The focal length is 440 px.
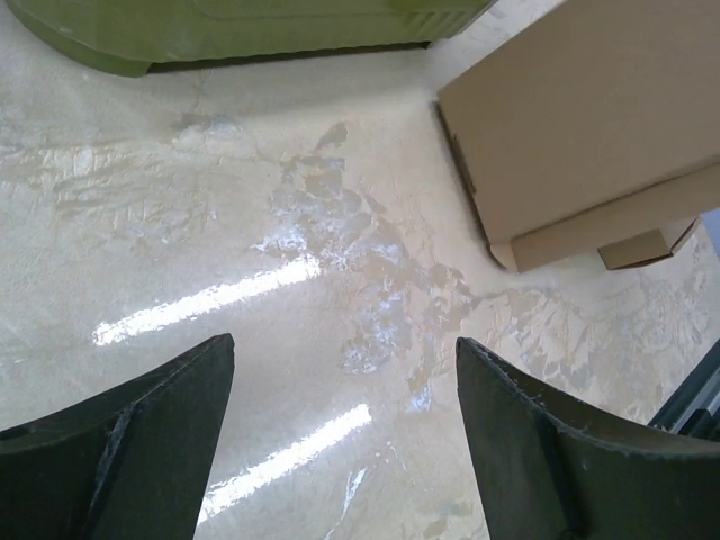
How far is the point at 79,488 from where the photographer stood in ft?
0.220

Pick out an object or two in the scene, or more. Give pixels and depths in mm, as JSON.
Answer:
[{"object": "box", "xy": [574, 124], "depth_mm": 283}]

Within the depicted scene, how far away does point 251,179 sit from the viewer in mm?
263

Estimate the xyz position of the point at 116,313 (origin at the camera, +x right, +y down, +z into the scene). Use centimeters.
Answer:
(-12.1, 1.9, 20.9)

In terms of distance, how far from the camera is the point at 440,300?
0.318m

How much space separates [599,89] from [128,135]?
27.7 centimetres

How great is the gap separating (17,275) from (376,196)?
0.680 ft

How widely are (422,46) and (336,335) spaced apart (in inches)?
10.48

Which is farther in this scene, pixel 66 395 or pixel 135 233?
pixel 135 233

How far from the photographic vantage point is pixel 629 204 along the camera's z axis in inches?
10.83

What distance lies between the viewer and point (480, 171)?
33.6 centimetres

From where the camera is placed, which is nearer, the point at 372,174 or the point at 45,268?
the point at 45,268

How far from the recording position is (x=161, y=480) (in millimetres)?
94

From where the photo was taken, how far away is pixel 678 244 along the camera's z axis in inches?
16.02

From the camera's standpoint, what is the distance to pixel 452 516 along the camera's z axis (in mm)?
280

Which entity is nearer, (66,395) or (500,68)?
(66,395)

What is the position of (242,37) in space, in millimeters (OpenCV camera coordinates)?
(-67, -127, 234)

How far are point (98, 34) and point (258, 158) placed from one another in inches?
3.86
